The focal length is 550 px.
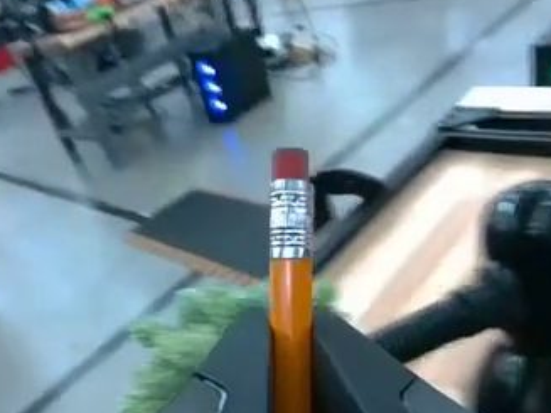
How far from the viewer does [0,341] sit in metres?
2.129

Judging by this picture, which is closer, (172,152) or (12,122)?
(172,152)

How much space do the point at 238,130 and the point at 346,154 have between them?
0.920 meters

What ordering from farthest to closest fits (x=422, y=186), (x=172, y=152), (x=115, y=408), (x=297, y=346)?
(x=172, y=152) > (x=115, y=408) > (x=422, y=186) > (x=297, y=346)

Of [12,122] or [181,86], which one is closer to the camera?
[181,86]

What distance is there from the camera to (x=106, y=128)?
137.03 inches

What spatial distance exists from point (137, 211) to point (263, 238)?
2.890 feet

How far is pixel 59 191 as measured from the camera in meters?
3.379

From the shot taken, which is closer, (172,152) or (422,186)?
(422,186)

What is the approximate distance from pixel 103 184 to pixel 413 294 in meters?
3.034

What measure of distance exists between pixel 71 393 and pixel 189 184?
1.414 metres

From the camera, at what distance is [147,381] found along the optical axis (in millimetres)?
294

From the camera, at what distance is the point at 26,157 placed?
4084mm

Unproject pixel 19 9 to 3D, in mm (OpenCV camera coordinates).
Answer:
(-1552, -1190, 3304)

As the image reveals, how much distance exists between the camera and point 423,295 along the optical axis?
0.472 metres

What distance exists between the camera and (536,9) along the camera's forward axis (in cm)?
377.8

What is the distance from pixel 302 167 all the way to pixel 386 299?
1.300ft

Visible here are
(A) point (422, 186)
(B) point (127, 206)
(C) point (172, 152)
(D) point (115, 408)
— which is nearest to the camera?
(A) point (422, 186)

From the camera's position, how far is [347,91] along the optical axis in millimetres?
3457

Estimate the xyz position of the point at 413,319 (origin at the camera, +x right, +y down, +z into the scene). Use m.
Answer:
(0.066, 0.054, 0.262)

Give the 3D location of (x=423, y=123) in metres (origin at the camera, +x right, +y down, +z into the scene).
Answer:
(0.736, -0.407, 2.788)

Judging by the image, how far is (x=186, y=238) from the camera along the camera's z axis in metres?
2.423

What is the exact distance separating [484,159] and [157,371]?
0.486 m
